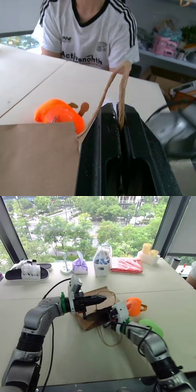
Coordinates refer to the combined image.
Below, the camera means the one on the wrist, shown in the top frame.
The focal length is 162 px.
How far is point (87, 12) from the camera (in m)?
0.683
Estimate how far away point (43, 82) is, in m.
0.464
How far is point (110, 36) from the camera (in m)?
0.696
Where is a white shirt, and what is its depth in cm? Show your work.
Location: (90, 32)
Endpoints: (43, 35), (136, 35)
Apparent size = 136 - 43 = 93 px
Physical size ≈ 42.5 cm
Depth = focal length * physical size / apparent size = 162 * 42.5 / 93 = 74.0 cm
